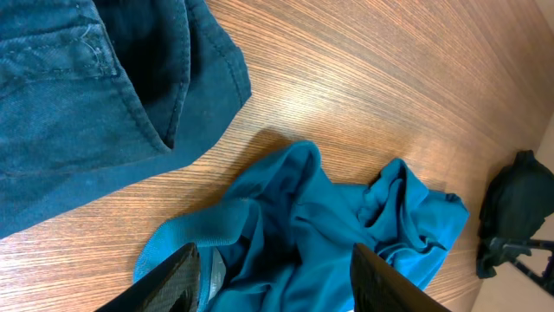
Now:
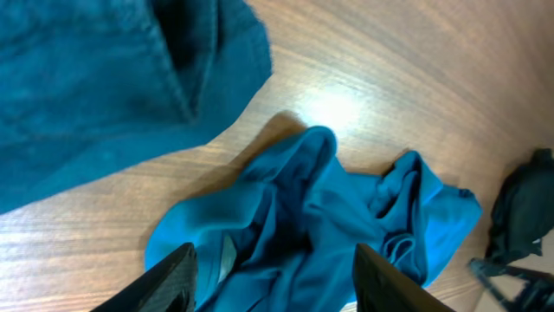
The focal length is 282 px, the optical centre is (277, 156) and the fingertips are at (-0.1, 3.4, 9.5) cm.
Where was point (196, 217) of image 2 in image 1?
[184, 235]
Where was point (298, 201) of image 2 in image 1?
[285, 214]
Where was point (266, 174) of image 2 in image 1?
[252, 190]
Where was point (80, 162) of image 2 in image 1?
[62, 190]
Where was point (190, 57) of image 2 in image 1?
[166, 88]
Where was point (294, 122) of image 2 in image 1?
[278, 137]
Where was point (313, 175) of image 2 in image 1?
[299, 188]
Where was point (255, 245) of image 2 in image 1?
[244, 260]
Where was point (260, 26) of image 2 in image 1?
[237, 51]
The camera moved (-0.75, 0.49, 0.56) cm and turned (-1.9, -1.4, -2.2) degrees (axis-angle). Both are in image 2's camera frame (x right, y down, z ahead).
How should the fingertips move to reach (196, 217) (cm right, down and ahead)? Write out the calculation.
Same point in image 1: (184, 235)
Lens distortion: small
With the camera's turn undone = (184, 235) rotated by (1.9, 1.4, 2.2) degrees = (190, 221)
Disparity in x = 190 - 196 = -6 px, too small to triangulate
Estimated depth ≈ 22.4 cm
Right of the camera = (x - centre x) * depth / focal length = (196 - 277) * 22.4 / 282 = -6.4 cm
Down from the camera = (y - centre y) * depth / focal length = (217 - 156) * 22.4 / 282 = 4.8 cm
Offset = (right, down, depth) - fingertips = (-6.4, 4.8, 22.4) - (-0.1, 3.4, 9.5) = (-6.3, 1.4, 12.9) cm
Is that point where the fingertips would close? no
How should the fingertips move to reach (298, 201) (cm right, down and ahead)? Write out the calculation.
Same point in image 1: (285, 214)
Lens distortion: small
With the camera's turn undone = (285, 214) rotated by (1.9, 1.4, 2.2) degrees = (290, 205)
Disparity in x = 290 - 298 = -8 px, too small to triangulate
Estimated depth ≈ 27.3 cm
Right of the camera = (x - centre x) * depth / focal length = (298 - 277) * 27.3 / 282 = 2.0 cm
Down from the camera = (y - centre y) * depth / focal length = (201 - 156) * 27.3 / 282 = 4.4 cm
Offset = (right, down, depth) - fingertips = (2.0, 4.4, 27.3) - (-0.1, 3.4, 9.5) = (2.1, 1.0, 17.8) cm
Is that point where the fingertips would close? no
